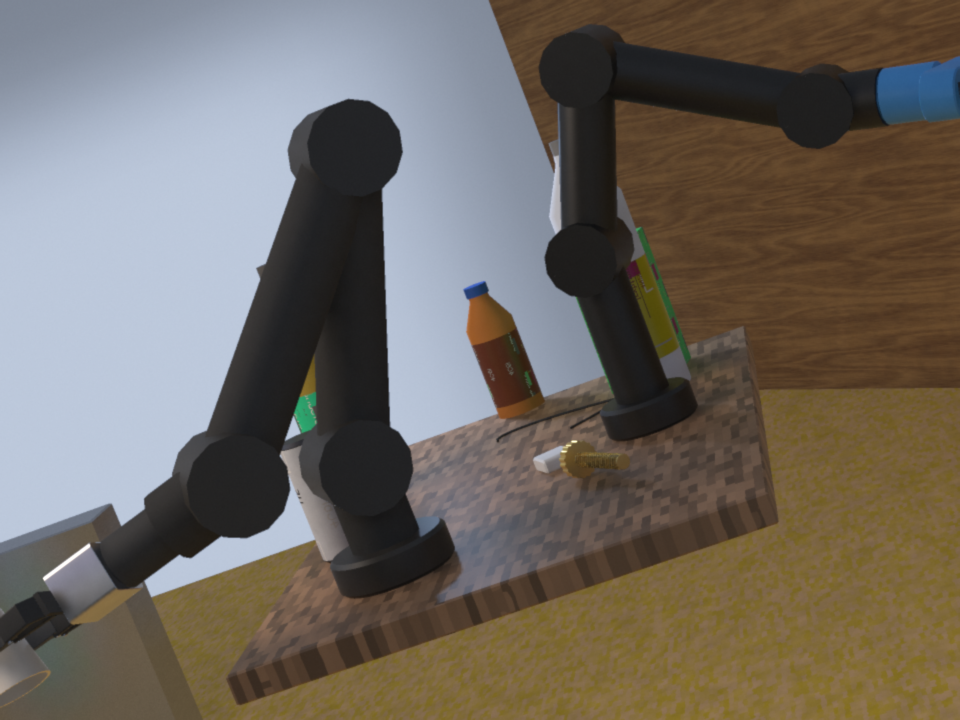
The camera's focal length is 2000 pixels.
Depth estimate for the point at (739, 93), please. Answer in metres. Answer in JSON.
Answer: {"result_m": 2.0}
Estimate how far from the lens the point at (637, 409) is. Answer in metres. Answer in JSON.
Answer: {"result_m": 2.1}
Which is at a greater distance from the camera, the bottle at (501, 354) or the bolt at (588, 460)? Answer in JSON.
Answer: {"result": "bottle"}
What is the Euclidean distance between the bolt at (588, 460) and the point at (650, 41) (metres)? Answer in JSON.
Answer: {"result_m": 4.6}
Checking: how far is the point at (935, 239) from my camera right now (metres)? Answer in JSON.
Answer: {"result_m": 5.6}
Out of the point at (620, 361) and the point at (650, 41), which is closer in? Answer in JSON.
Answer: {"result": "point at (620, 361)"}
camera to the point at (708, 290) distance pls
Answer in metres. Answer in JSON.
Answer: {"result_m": 6.8}
